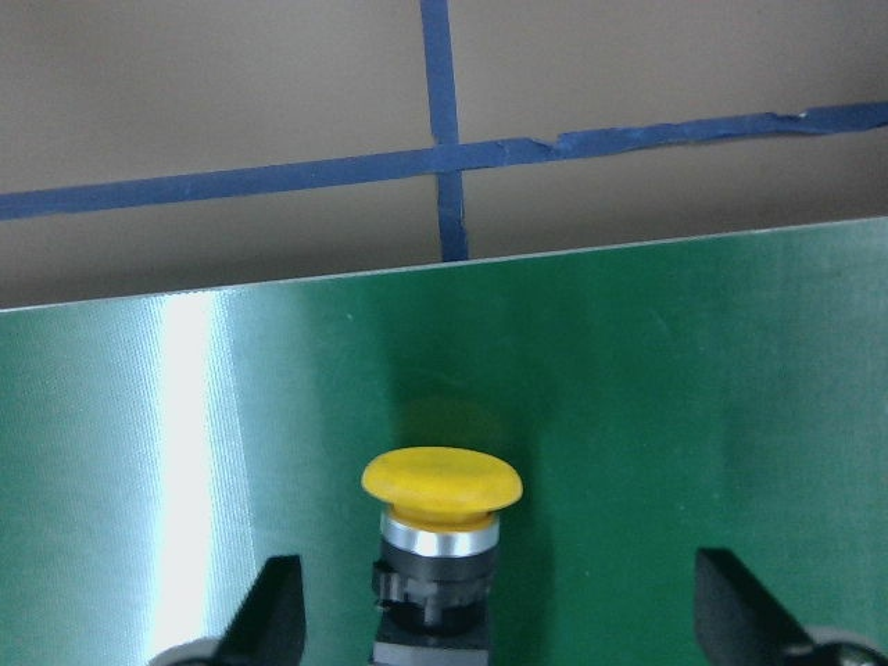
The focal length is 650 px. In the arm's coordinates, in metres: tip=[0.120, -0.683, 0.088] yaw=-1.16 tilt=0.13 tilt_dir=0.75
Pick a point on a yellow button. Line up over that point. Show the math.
Yellow button: pixel (440, 507)
Spot straight below the gripper: (494, 564)
Error right in the image ≈ -0.013 m
Error up in the image ≈ 0.016 m
Image right, in the arm's axes = (cos(yaw), sin(yaw)) = (cos(-1.16), sin(-1.16)) = (0.399, -0.917)
Image up, in the arm's axes = (-sin(yaw), cos(yaw)) = (0.917, 0.399)
Move = error right × image right + error up × image up = -0.013 × (0.399, -0.917) + 0.016 × (0.917, 0.399) = (0.009, 0.018) m
New position = tip + move = (0.120, -0.683) + (0.009, 0.018) = (0.129, -0.665) m
Length of the move = √(0.009² + 0.018²) = 0.02012 m
Lined up to begin with (within 0.02 m)? 0.02012 ≥ 0.02, so no
